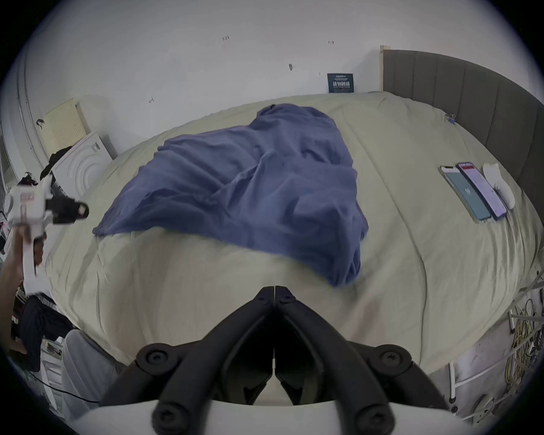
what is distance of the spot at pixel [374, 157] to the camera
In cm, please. About 27.5 cm
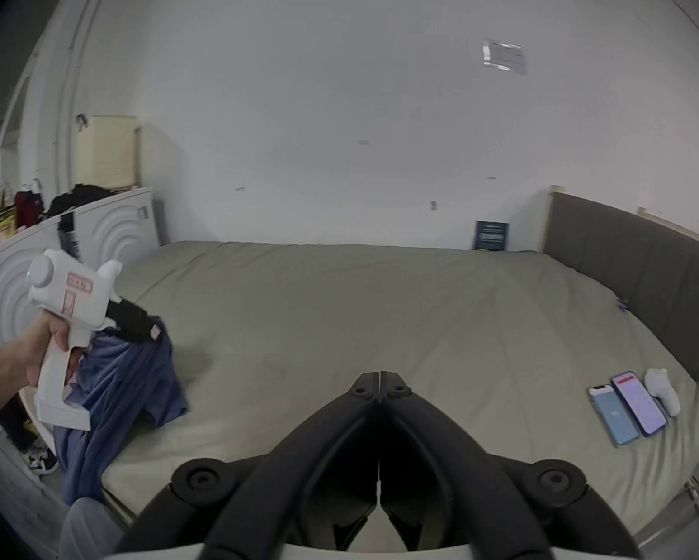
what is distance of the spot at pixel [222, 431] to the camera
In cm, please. About 33.2 cm
